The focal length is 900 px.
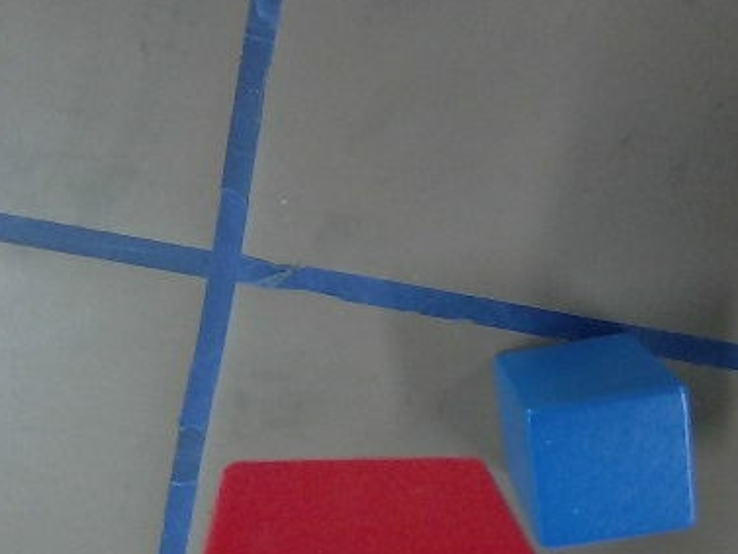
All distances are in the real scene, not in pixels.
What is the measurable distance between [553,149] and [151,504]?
0.632ft

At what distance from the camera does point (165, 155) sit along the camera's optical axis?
0.299 m

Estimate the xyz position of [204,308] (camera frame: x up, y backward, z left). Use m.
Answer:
(-0.011, -0.314, 0.058)

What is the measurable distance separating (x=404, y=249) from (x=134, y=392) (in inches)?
4.31

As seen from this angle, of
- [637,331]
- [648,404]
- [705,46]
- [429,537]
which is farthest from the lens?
[637,331]

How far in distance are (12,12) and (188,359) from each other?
0.426ft

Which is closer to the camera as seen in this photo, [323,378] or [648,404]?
[648,404]

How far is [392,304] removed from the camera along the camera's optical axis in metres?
0.318

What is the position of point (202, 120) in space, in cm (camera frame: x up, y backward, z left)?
(5.2, -29.7, 5.5)

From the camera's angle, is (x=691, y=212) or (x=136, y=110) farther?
(x=691, y=212)

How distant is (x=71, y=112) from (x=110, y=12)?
35mm

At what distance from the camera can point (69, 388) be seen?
319mm

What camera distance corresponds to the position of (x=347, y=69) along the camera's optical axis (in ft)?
0.973

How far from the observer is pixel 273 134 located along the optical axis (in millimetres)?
300

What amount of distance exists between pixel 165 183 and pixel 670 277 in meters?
0.177

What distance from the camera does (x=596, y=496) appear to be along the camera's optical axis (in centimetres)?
28.6

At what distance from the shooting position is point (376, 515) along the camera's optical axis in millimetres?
145

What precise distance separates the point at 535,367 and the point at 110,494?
0.161 metres

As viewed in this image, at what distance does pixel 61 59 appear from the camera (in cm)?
28.9

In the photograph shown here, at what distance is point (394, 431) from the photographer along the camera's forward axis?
0.331m

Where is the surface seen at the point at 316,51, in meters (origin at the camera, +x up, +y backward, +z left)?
(0.073, -0.294, 0.017)

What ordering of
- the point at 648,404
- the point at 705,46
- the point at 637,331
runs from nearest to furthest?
the point at 648,404
the point at 705,46
the point at 637,331

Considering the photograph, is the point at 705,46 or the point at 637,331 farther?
the point at 637,331
